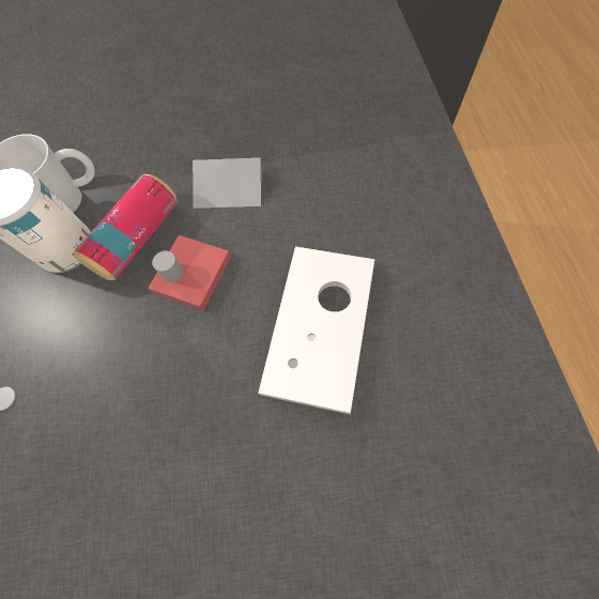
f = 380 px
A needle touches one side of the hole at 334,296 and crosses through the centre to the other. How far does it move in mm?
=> 38 mm
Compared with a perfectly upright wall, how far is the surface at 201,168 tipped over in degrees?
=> 68°
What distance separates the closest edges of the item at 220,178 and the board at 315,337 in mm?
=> 85 mm
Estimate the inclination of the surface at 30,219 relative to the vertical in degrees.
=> 0°
